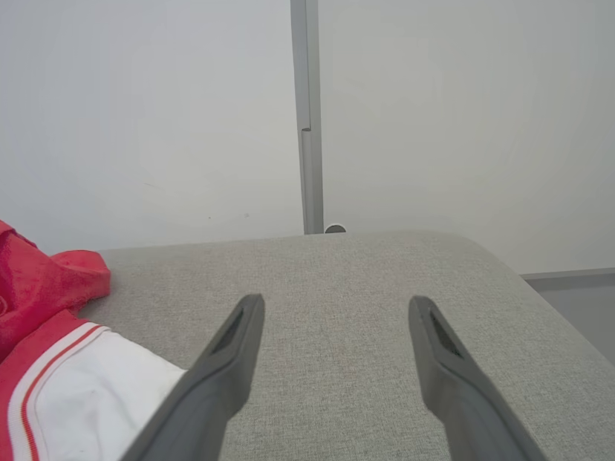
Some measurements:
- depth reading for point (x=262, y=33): 20.6 in
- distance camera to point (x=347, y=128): 25.4 in
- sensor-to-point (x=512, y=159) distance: 27.3 in
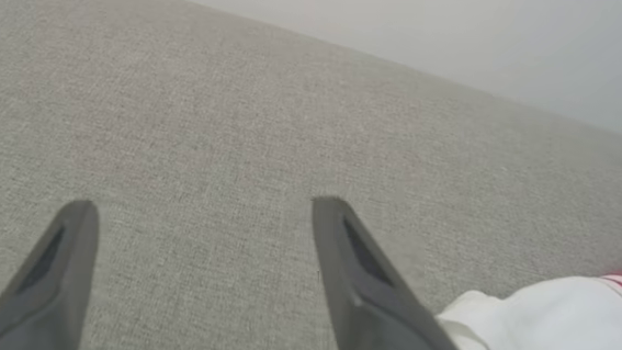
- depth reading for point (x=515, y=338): 8.7 in
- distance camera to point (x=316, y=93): 14.6 in
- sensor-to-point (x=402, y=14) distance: 26.6 in
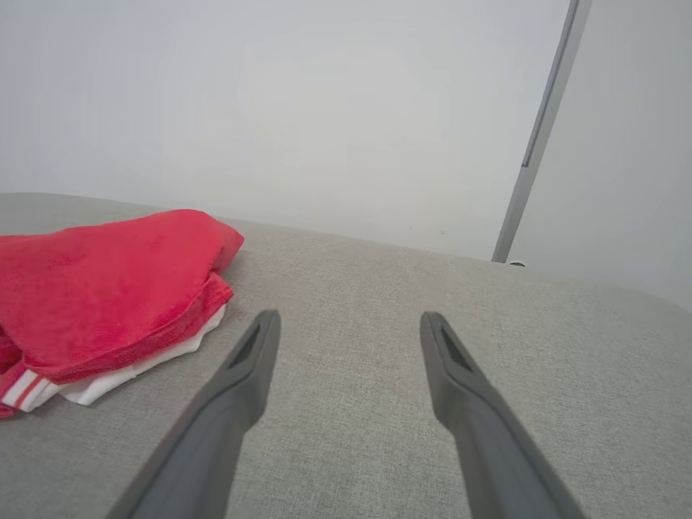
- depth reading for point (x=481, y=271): 16.5 in
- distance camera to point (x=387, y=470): 7.9 in
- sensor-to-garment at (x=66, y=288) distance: 9.1 in
